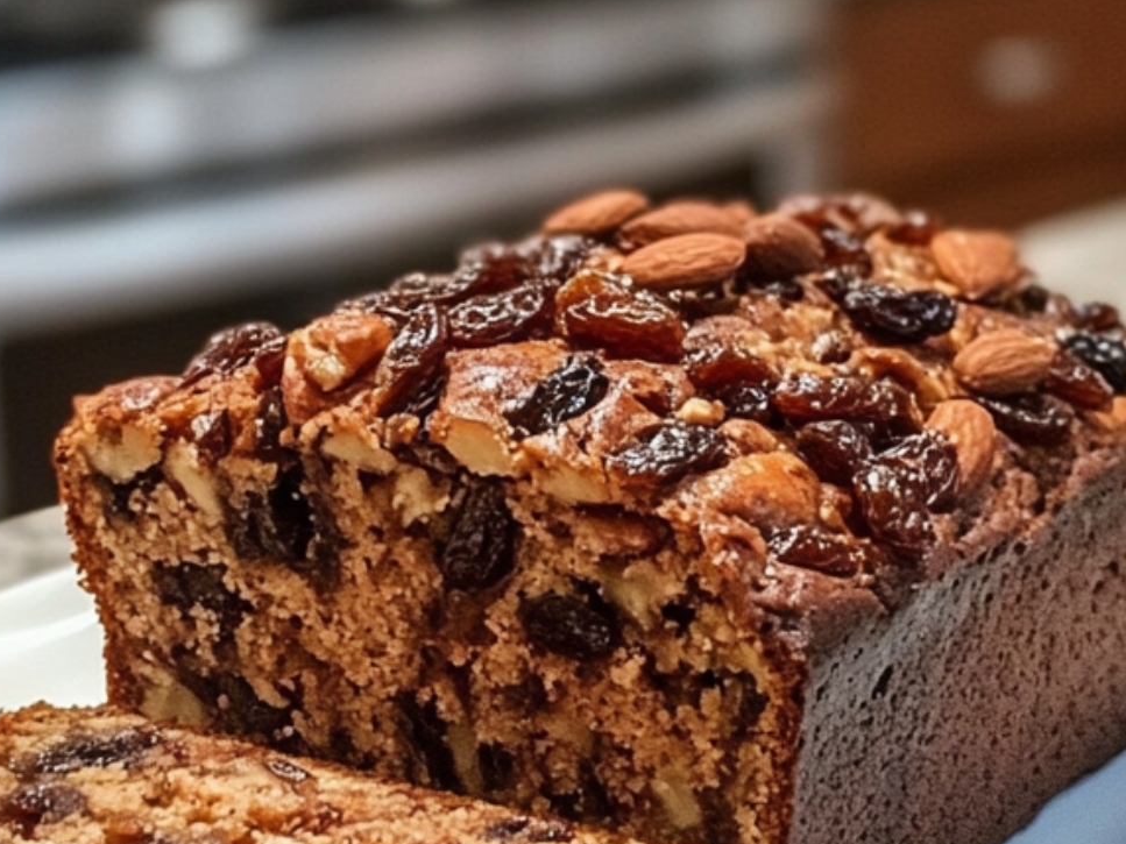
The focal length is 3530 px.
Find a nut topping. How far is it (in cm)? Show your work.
Position in the image: (687, 260)
Edge pixels: (622, 268), (745, 252)
Span in the image = √((745 − 622)² + (268 − 252)²) = 124 px
Physical span ≈ 1.8 cm
Depth = focal length × physical span / span in the image = 3530 × 1.8 / 124 = 51.2 cm
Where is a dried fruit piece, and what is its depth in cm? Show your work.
Position in the image: (892, 310)
Edge pixels: (821, 283), (950, 325)
Span in the image = √((950 − 821)² + (325 − 283)²) = 136 px
Physical span ≈ 2.0 cm
Depth = focal length × physical span / span in the image = 3530 × 2.0 / 136 = 51.9 cm
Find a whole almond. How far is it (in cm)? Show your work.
Position in the image: (687, 220)
Edge pixels: (625, 231), (751, 211)
Span in the image = √((751 − 625)² + (231 − 211)²) = 128 px
Physical span ≈ 1.9 cm
Depth = focal length × physical span / span in the image = 3530 × 1.9 / 128 = 52.4 cm
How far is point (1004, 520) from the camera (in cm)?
49.4
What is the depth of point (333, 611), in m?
0.50
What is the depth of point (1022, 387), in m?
0.51
